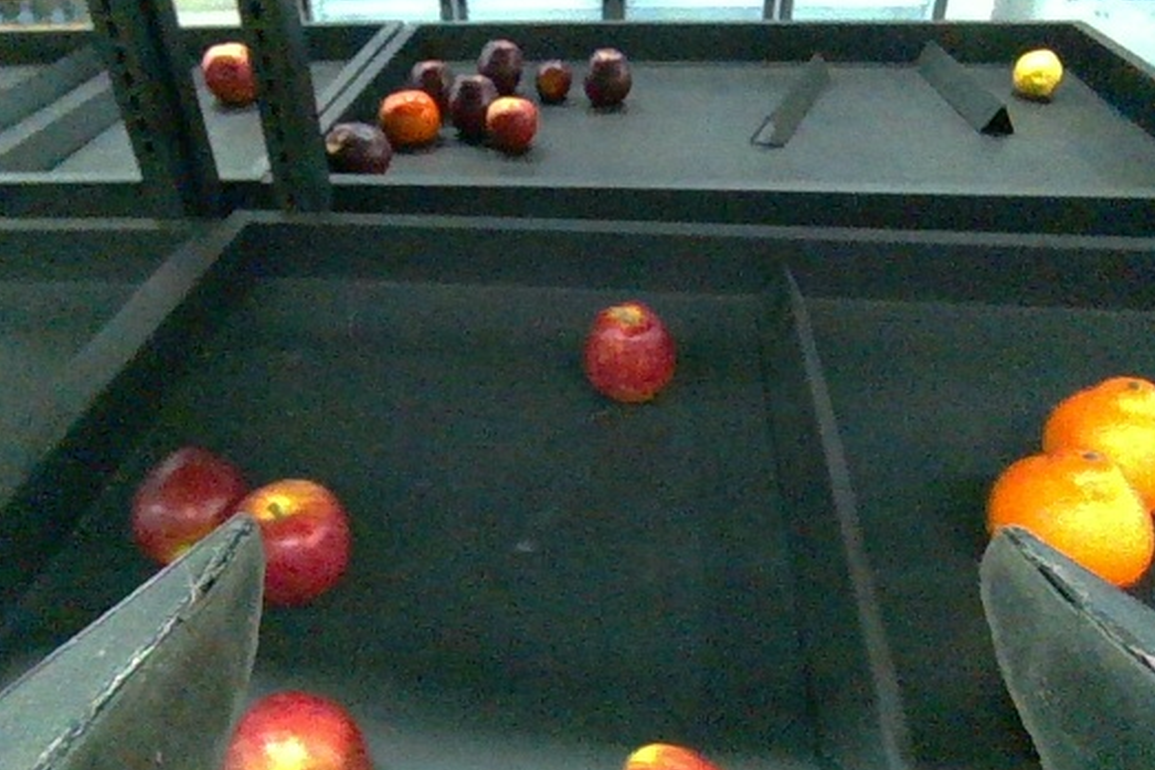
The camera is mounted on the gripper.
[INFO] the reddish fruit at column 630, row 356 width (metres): 0.078
